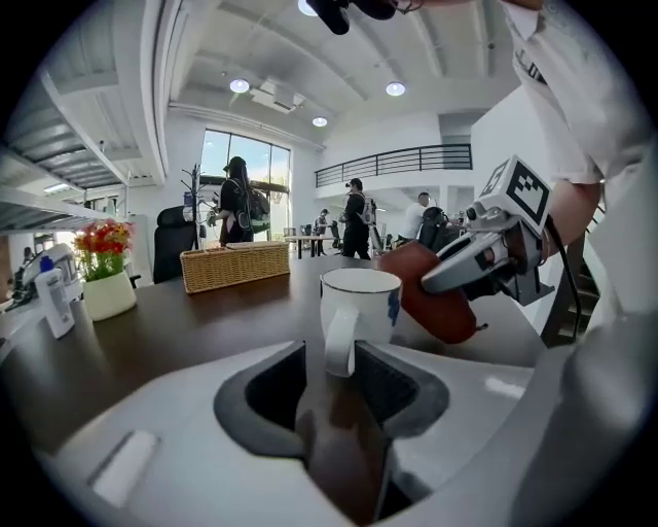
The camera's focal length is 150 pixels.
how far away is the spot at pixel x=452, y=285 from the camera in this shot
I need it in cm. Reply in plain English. The photo places the spot at pixel x=452, y=285 at a depth of 13.7 centimetres.
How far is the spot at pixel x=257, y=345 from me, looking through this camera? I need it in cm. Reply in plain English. The z-distance from the camera to the spot at pixel x=257, y=345 is 17.4 centimetres.
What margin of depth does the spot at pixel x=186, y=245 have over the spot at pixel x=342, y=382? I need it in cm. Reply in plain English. The front-to-back separation from the spot at pixel x=342, y=382 back to the spot at pixel x=186, y=245 is 83.8 centimetres.
